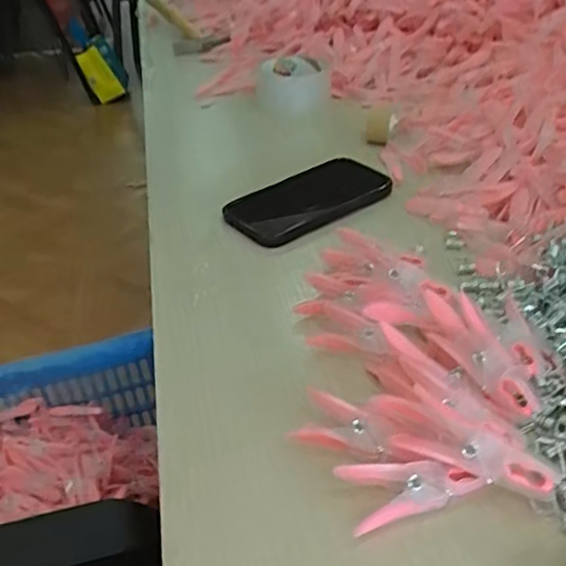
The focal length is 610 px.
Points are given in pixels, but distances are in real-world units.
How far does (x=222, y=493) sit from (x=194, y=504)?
0.015 meters

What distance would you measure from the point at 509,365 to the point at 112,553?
0.290m

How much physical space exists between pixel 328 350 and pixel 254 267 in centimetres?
12.7

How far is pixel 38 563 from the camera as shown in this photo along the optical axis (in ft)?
1.333

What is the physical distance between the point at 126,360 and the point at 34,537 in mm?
514

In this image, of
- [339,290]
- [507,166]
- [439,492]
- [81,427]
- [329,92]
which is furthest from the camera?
[81,427]

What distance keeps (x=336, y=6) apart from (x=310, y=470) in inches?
34.03

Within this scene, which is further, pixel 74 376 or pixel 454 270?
pixel 74 376

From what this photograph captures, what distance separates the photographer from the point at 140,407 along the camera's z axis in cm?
99.1

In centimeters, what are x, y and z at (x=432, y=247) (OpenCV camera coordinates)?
(12.2, -2.9, 49.1)

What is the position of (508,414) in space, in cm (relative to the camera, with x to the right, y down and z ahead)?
(12.6, 7.3, 33.3)

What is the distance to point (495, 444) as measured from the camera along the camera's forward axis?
0.297m

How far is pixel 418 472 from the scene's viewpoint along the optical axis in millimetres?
300

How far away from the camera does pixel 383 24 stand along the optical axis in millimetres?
929

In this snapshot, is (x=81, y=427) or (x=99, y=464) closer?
(x=99, y=464)

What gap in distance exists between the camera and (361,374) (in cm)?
38.1

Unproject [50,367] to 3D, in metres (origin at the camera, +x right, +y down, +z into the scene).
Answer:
(-0.338, 0.122, 0.886)

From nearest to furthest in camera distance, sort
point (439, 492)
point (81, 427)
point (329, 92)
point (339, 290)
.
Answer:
point (439, 492) → point (339, 290) → point (329, 92) → point (81, 427)

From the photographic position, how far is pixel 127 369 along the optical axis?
94.2 cm

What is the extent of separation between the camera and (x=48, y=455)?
772mm

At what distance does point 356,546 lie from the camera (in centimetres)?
28.5

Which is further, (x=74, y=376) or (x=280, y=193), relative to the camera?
(x=74, y=376)

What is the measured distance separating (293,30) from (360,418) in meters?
0.811
